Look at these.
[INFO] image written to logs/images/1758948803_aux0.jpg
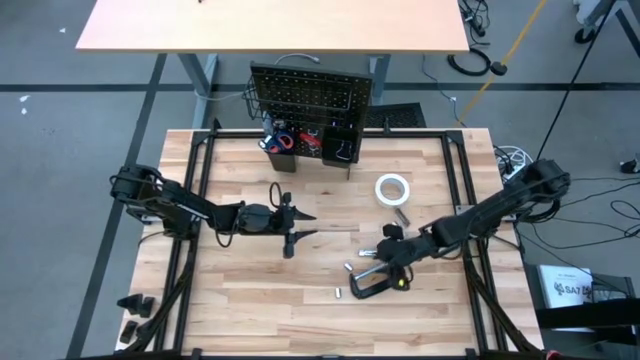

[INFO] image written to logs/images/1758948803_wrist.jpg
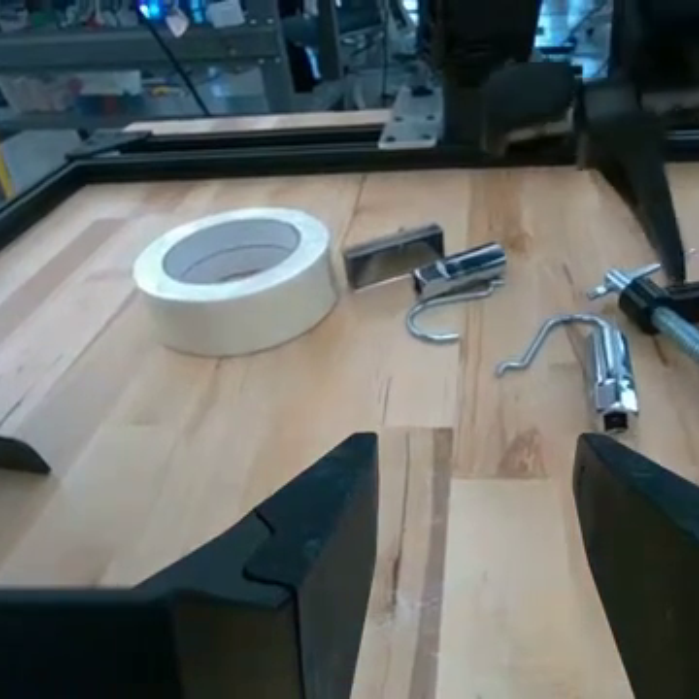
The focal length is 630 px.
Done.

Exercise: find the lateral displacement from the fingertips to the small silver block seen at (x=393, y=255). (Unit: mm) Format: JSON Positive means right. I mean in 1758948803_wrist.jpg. {"right_mm": -35}
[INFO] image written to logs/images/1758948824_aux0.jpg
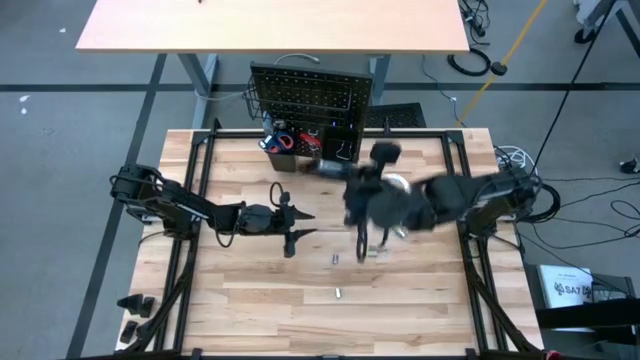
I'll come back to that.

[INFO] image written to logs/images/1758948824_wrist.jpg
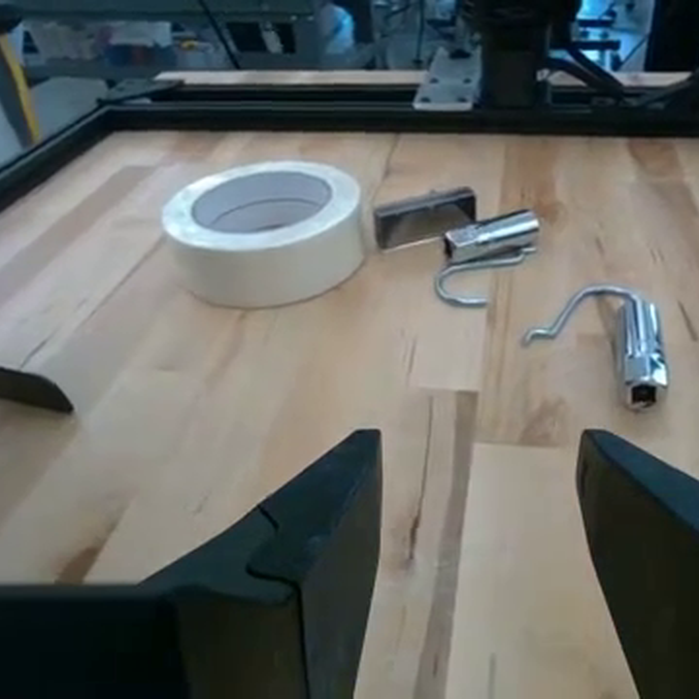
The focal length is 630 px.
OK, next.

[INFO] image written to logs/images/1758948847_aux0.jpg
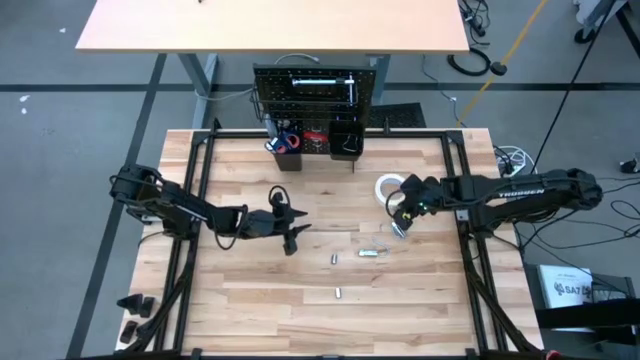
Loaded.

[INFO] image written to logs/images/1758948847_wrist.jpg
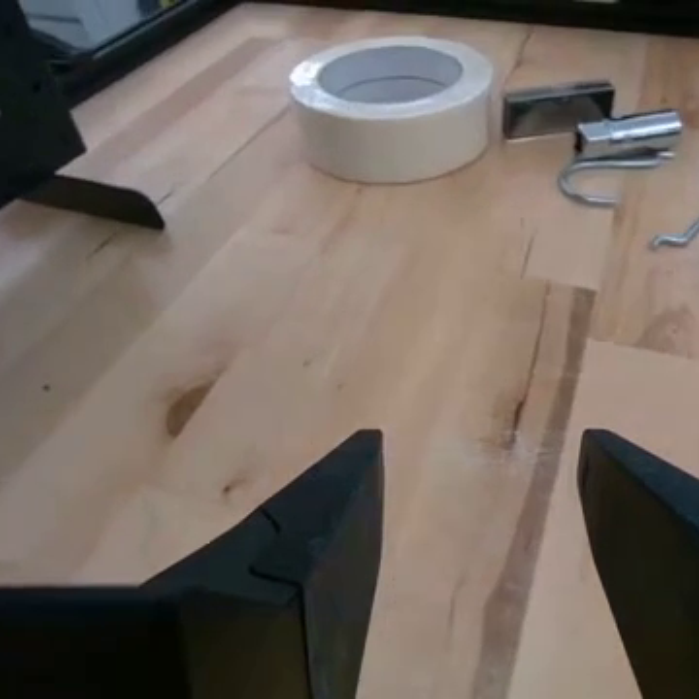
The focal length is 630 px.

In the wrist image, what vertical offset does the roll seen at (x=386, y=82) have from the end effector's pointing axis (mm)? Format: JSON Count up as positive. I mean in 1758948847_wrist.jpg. {"up_mm": 82}
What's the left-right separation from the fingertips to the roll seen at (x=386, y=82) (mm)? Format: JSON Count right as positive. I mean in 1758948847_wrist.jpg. {"right_mm": -39}
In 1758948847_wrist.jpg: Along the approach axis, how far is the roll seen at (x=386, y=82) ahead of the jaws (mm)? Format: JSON {"value_mm": 329}
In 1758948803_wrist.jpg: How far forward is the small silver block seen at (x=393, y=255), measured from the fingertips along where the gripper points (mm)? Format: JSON {"value_mm": 293}
